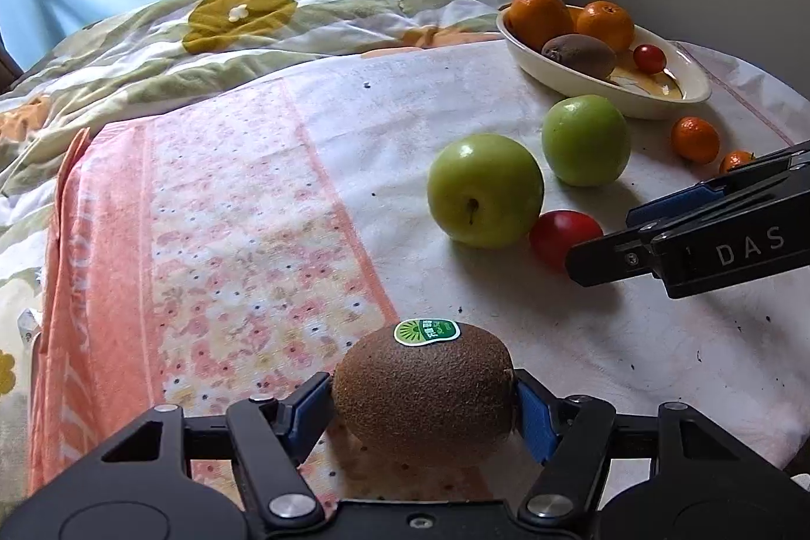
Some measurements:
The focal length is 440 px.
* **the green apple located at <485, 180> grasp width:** 5.4 centimetres
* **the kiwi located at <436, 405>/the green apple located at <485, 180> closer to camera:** the kiwi
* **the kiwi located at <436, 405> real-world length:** 5.5 centimetres
